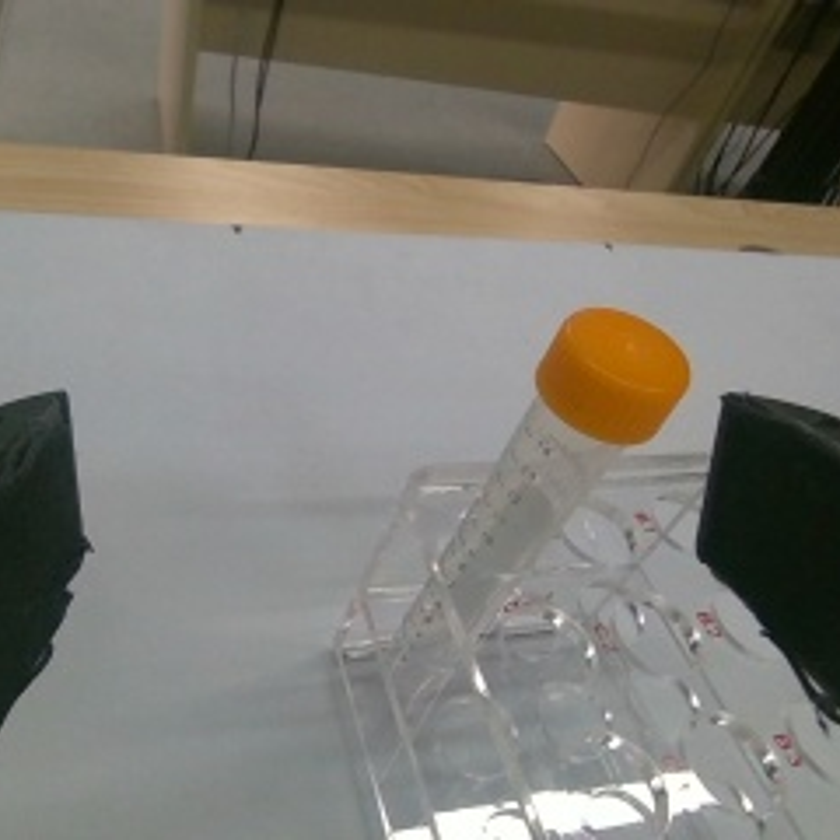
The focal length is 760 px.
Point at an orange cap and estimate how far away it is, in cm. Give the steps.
Position in the image: (614, 369)
Opposite edges: (553, 340), (670, 410)
Span in the image = sqrt((670 - 553)**2 + (410 - 340)**2) = 136 px
Physical span ~ 2.0 cm
Depth = focal length * physical span / span in the image = 760 * 2.0 / 136 = 11.2 cm
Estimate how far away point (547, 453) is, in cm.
12.3
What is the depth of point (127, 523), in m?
0.220
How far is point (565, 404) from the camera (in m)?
0.115
